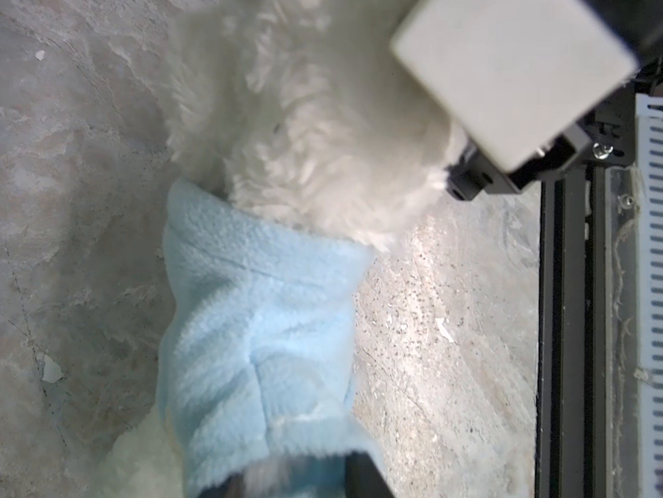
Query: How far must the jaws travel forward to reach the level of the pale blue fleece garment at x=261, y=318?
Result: Close to 0.9 in.
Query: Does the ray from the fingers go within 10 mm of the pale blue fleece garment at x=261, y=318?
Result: Nope.
